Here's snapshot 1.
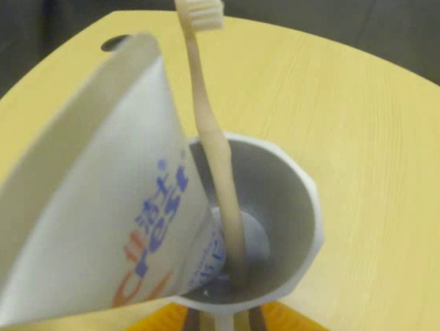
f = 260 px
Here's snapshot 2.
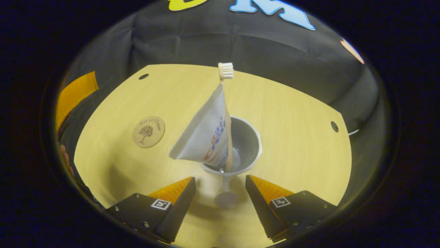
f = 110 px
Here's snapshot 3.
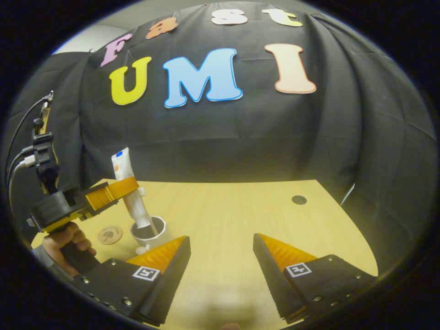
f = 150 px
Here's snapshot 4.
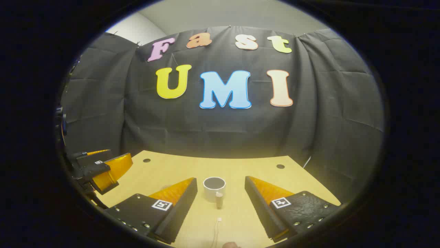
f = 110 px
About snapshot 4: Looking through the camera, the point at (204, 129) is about 29.8 inches away.
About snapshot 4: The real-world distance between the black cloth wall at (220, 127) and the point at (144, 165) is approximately 22.6 inches.
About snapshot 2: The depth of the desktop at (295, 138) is 9.0 inches.
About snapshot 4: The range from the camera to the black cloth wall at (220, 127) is 29.2 inches.
